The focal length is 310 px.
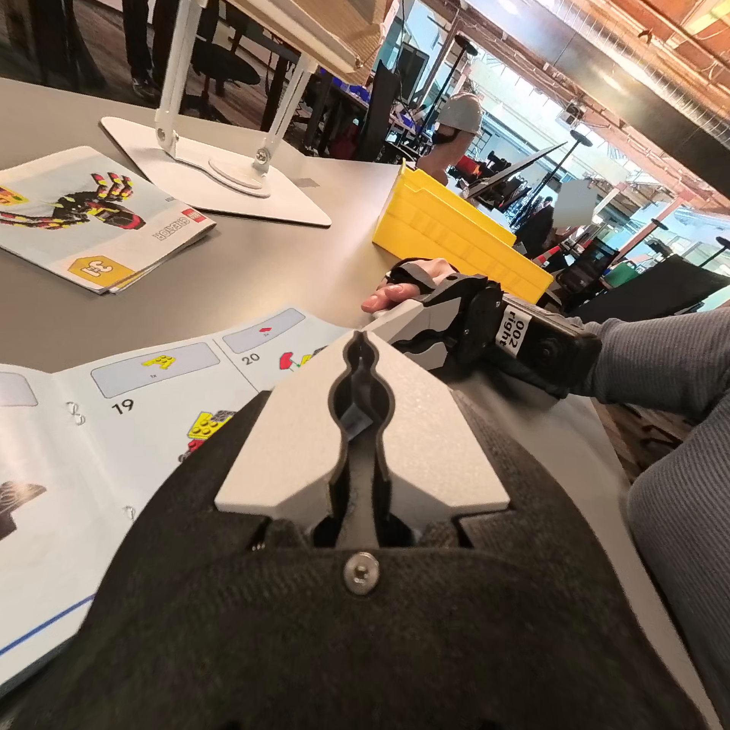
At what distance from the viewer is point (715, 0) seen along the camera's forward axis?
10.613ft

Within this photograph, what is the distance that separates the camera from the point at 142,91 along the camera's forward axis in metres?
2.191

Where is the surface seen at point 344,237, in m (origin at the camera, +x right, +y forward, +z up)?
(-0.029, 0.436, 0.182)

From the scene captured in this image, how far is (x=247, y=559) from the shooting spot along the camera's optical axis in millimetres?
52

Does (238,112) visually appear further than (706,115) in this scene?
No

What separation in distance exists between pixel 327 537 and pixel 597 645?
0.127 meters

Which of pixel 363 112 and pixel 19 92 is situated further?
pixel 363 112

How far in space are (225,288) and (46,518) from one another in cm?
17.9

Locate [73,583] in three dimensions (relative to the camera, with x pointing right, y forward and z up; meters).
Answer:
(-0.083, 0.087, -0.062)

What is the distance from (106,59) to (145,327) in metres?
3.831

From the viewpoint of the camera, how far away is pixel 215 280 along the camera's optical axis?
0.236m

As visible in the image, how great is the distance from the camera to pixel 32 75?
1714 millimetres

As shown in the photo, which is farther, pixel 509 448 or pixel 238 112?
pixel 238 112

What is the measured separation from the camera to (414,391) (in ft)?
0.316

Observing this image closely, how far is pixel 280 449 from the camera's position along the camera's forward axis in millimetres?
77

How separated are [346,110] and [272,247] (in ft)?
13.841

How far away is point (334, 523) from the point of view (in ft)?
0.514

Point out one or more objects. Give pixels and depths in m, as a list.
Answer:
- open manual (118, 403): 0.137 m
